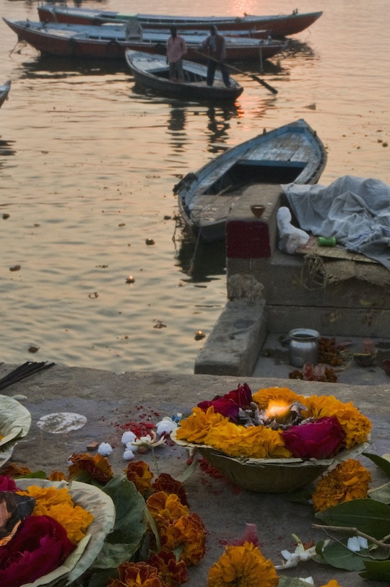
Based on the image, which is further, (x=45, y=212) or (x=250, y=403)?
(x=45, y=212)

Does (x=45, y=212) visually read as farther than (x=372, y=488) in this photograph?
Yes

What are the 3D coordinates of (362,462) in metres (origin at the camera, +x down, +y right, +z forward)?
(0.78, 0.78, 4.46)

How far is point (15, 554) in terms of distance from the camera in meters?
3.29

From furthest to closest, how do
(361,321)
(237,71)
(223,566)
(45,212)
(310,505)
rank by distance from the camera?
(237,71) > (45,212) > (361,321) > (310,505) > (223,566)

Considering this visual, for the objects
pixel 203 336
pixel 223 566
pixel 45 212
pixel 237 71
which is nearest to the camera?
pixel 223 566

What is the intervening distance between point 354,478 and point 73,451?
1452 mm

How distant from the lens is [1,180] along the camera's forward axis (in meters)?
20.0

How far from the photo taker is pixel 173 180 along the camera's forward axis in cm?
1983

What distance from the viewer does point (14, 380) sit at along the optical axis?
18.1 feet

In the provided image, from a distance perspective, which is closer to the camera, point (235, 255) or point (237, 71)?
point (235, 255)

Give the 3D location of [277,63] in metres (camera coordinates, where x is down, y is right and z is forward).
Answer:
(-7.72, 2.82, 33.48)

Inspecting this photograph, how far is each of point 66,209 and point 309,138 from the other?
14.9 ft

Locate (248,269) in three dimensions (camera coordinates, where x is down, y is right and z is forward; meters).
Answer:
(-0.21, 0.48, 8.63)

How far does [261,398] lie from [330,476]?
53cm

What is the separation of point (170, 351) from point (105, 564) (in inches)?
325

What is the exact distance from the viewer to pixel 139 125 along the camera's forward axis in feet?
81.4

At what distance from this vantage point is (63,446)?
4790 millimetres

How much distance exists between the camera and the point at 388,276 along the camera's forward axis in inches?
332

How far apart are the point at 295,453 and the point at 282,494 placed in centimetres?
32

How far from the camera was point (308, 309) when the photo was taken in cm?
866

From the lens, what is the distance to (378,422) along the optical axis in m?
4.94

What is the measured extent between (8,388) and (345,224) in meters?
4.38
